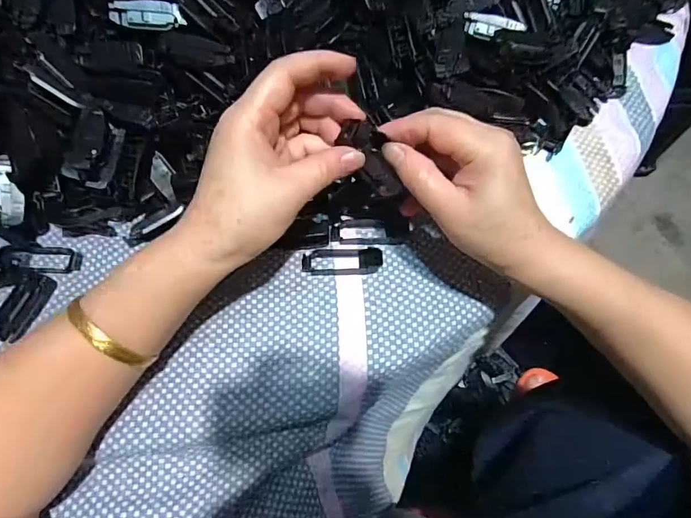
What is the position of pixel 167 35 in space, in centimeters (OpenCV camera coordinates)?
(-11.9, -15.0, 29.3)

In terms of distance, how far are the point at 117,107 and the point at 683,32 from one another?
1.653 feet

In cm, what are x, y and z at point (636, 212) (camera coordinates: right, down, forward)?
(83.9, -13.3, 127.0)

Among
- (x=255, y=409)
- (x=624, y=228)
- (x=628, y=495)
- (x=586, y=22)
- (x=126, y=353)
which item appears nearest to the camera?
(x=126, y=353)

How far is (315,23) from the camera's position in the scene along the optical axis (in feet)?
1.138

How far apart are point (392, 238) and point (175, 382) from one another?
0.592ft

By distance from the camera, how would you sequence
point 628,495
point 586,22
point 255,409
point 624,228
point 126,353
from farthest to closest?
1. point 624,228
2. point 586,22
3. point 628,495
4. point 255,409
5. point 126,353

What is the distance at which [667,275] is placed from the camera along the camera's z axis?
1195 mm

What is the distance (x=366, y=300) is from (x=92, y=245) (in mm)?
206

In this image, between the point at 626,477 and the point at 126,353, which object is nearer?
the point at 126,353

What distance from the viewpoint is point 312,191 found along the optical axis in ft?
0.783

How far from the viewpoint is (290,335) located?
0.299m

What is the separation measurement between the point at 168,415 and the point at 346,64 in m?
0.235

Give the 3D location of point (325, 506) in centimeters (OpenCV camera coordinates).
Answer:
(-1.6, 19.1, 33.6)

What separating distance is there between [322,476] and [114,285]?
8.42 inches

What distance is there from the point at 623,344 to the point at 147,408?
0.299 meters

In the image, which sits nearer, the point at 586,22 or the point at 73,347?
the point at 73,347

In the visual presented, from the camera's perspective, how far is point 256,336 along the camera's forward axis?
29.9cm

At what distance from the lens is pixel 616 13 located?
1.179 ft

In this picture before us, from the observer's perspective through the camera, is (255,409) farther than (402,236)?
No

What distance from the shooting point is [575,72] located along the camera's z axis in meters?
0.361

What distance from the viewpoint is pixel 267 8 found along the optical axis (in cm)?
33.5

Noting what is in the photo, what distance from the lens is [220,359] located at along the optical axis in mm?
292
